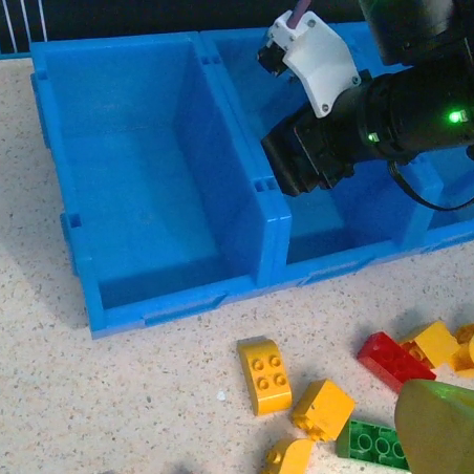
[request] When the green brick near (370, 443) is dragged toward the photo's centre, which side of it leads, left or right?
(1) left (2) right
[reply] (1) left
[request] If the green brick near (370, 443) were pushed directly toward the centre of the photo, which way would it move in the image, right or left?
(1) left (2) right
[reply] (1) left
